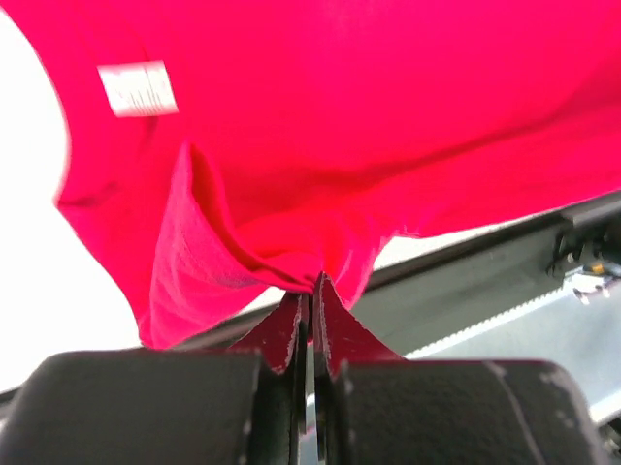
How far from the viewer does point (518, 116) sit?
34.4cm

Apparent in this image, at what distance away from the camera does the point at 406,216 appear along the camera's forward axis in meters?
0.34

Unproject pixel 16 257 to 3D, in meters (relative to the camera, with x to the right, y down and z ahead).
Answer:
(-0.209, 0.016, 0.262)

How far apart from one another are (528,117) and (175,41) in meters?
0.30

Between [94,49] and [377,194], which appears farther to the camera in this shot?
[377,194]

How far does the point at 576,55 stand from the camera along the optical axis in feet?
1.09

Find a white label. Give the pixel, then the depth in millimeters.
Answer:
(138, 88), 242 millimeters

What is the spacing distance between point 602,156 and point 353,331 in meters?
0.37

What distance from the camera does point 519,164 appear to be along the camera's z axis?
0.35 m

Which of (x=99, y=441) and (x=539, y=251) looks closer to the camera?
(x=99, y=441)

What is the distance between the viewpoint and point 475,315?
0.49 meters

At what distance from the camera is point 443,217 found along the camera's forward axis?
0.35m

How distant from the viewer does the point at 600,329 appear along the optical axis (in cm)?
64.1

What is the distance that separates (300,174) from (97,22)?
16.5 centimetres

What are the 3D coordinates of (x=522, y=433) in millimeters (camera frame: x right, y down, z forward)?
(16, 16, 29)

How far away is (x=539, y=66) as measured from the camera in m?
0.33

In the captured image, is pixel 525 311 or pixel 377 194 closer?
pixel 377 194

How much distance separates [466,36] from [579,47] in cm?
11.2
